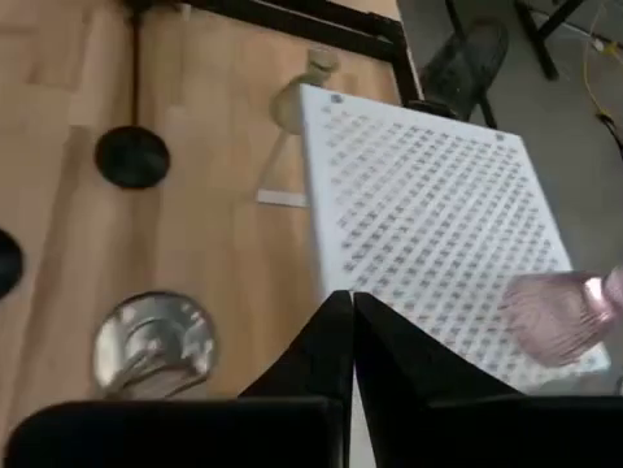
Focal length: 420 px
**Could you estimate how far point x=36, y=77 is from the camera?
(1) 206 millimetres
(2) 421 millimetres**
(2)

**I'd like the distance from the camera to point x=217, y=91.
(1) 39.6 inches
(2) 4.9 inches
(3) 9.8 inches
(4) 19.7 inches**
(4)

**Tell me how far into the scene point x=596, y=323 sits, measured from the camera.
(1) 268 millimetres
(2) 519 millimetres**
(1)

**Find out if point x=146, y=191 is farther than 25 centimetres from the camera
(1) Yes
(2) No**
(1)

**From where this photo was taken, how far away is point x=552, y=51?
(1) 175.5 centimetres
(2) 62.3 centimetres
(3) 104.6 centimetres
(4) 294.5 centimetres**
(4)

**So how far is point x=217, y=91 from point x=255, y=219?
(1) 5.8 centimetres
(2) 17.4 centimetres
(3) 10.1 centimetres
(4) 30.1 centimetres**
(2)

